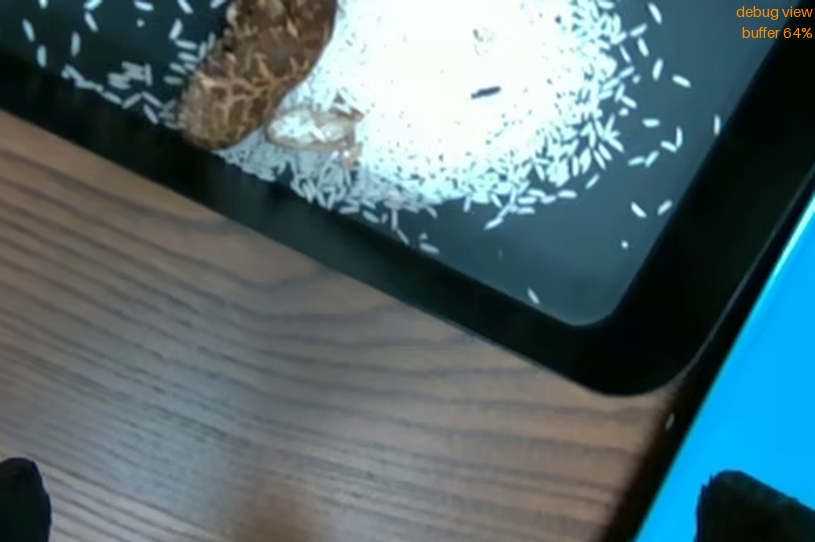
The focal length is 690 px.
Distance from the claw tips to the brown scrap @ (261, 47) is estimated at 143mm.
